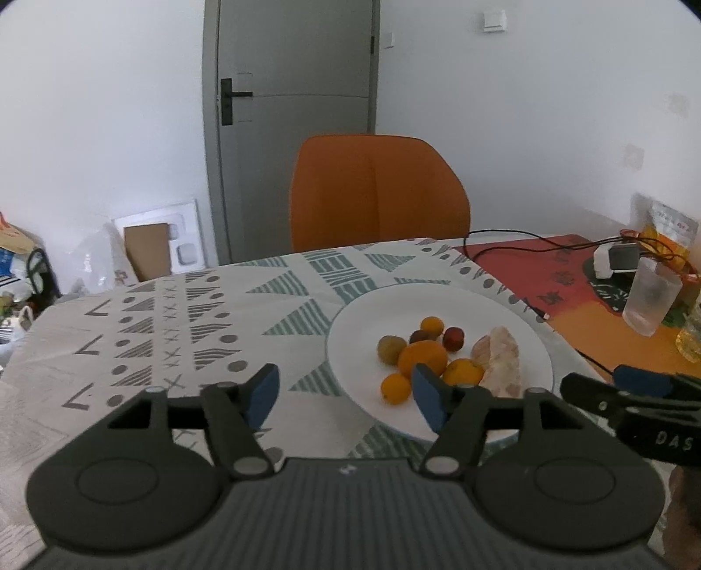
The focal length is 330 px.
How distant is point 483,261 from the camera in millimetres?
514

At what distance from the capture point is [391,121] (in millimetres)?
1446

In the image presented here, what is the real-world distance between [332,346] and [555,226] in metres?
0.83

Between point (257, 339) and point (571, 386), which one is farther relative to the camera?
point (257, 339)

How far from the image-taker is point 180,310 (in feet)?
1.17

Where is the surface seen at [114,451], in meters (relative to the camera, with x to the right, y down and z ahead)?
(-0.052, 0.036, 0.053)

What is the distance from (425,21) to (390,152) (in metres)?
0.85

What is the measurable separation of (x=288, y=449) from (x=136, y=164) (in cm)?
155.9

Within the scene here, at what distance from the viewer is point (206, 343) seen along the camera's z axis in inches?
12.02

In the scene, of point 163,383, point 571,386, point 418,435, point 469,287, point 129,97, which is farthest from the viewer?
point 129,97

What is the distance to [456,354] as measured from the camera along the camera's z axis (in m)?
0.30

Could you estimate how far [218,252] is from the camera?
5.243 feet

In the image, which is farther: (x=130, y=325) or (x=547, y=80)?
(x=547, y=80)

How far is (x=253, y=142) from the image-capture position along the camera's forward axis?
1400 mm

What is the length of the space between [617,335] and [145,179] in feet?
5.72

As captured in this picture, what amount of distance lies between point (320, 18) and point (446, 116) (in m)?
0.84

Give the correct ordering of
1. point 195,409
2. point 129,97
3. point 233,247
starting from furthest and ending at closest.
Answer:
point 233,247
point 129,97
point 195,409

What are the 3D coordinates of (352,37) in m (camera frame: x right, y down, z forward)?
(0.021, -1.301, 1.283)

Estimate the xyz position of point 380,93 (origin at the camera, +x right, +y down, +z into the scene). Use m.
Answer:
(0.168, -1.030, 1.456)

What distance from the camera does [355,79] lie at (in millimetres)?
1420

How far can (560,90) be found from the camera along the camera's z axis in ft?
2.05

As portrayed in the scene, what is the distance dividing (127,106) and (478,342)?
5.397 feet

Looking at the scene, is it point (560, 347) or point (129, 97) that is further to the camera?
point (129, 97)
